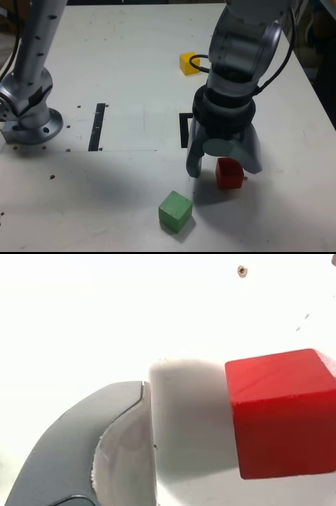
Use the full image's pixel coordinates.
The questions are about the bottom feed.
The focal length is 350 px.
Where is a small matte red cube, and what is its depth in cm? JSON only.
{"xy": [282, 414], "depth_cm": 13.2}
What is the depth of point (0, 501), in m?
0.245
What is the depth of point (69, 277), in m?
0.156
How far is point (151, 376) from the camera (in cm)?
17.7
